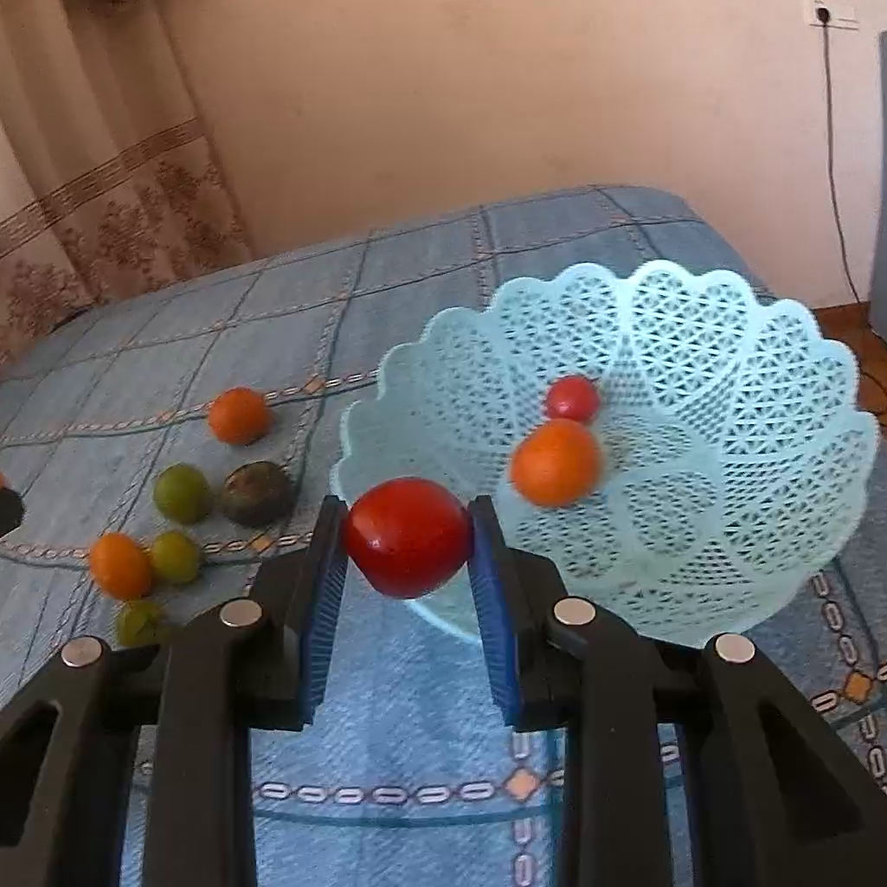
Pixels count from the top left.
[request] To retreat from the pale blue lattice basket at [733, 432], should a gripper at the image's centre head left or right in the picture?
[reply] left
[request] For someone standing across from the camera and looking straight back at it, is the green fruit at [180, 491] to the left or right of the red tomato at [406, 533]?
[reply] right
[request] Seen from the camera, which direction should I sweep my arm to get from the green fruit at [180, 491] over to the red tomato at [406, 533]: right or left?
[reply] right
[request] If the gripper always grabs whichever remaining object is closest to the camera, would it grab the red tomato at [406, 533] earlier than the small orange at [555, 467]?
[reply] yes
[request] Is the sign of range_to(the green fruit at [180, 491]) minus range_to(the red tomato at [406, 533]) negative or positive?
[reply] positive
